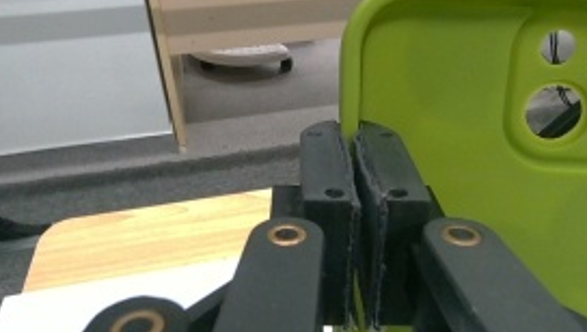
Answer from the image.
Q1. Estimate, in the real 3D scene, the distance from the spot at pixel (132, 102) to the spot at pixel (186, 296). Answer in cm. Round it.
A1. approximately 115 centimeters

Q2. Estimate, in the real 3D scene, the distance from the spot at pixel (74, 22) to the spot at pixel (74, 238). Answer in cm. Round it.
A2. approximately 98 centimeters

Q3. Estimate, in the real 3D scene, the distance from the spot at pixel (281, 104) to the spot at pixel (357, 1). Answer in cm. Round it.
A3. approximately 51 centimeters

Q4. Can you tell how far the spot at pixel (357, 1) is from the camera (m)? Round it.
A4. approximately 1.38 meters

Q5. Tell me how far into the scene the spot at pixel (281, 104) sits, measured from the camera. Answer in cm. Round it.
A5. approximately 175 centimeters

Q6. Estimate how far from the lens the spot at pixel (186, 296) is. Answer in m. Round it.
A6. approximately 0.35 meters

